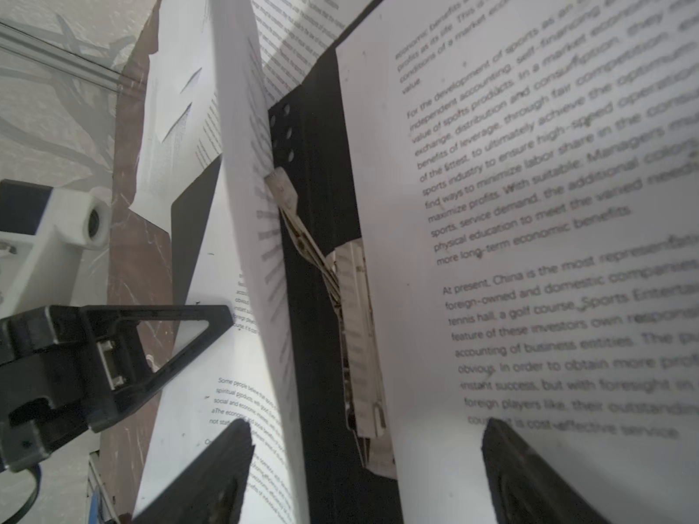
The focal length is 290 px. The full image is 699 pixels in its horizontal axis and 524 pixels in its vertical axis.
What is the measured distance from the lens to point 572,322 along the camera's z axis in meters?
0.09

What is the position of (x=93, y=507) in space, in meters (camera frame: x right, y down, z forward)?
(-0.457, 0.412, 0.547)

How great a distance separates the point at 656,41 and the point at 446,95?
61 mm

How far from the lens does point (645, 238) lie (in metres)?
0.07

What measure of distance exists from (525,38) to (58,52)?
832 mm

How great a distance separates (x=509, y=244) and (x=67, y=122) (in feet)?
2.75

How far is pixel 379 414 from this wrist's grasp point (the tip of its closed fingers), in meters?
0.04

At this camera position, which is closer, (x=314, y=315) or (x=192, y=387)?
(x=314, y=315)

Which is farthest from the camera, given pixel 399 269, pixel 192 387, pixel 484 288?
pixel 192 387

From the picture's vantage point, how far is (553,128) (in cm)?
9.0

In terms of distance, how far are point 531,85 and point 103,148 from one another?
82.1cm

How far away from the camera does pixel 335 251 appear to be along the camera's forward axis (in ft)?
0.51

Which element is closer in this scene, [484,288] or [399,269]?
[484,288]

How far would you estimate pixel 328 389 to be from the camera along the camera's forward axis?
15.7cm

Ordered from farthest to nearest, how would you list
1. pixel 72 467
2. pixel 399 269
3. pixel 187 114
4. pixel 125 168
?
pixel 72 467
pixel 125 168
pixel 187 114
pixel 399 269

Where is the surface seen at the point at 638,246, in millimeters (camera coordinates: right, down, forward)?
(78, -4, 76)

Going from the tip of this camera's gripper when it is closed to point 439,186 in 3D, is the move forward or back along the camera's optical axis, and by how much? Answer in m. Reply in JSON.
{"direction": "forward", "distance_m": 0.023}

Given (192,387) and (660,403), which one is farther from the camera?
(192,387)

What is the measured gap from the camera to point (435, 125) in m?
0.12

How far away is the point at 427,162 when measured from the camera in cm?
12.2

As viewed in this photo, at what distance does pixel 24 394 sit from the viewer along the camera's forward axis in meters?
0.15

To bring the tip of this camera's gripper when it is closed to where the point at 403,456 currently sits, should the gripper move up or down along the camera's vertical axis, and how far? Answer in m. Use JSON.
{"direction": "down", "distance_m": 0.025}

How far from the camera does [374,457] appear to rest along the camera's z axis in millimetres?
133

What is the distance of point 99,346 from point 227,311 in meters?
0.07

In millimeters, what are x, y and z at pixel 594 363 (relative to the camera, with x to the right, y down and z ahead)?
(71, 27, 81)

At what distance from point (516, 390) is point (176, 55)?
444 mm

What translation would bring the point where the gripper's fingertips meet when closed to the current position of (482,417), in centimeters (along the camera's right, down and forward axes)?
(4.3, 0.0, 0.8)
